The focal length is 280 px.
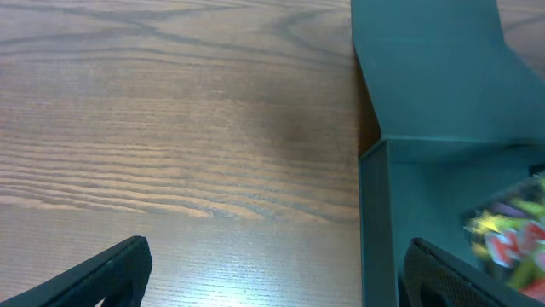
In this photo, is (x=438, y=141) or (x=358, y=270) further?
(x=358, y=270)

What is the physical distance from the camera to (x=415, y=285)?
0.286 ft

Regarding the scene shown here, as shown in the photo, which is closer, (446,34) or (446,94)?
(446,94)

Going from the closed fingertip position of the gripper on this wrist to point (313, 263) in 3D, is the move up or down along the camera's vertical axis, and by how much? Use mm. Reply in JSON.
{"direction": "down", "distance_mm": 85}

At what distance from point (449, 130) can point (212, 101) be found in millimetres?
261

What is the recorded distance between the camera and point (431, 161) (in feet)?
1.01

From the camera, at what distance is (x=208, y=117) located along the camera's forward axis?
343 millimetres

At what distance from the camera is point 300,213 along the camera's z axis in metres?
0.31

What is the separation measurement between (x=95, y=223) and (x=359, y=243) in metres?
0.30

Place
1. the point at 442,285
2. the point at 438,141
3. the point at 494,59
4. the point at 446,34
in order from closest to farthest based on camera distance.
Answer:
the point at 442,285 < the point at 438,141 < the point at 494,59 < the point at 446,34

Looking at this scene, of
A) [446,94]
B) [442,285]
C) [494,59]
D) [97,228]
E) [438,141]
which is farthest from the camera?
[494,59]

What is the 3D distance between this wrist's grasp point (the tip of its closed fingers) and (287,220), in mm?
220

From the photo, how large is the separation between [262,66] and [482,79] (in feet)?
0.84

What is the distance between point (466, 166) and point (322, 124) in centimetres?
17.3

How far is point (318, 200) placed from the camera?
316mm

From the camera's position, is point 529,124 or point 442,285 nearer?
point 442,285

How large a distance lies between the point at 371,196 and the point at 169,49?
0.31 metres

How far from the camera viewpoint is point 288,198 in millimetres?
317

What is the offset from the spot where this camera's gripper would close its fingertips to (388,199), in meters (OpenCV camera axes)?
(0.101, 0.006, 0.148)

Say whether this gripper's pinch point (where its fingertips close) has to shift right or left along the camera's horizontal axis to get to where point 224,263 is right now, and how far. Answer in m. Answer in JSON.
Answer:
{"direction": "left", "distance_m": 0.054}

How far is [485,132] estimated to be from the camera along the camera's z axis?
10.02 inches

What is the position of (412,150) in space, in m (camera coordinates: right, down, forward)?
(0.138, -0.003, 0.276)

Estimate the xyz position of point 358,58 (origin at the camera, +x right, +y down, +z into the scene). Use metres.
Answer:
(0.103, -0.118, 0.340)

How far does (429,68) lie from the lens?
0.32m

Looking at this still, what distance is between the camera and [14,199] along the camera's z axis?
0.32 meters

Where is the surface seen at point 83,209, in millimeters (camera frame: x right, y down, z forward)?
(-221, 64, 316)

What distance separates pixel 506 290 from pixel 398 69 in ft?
1.00
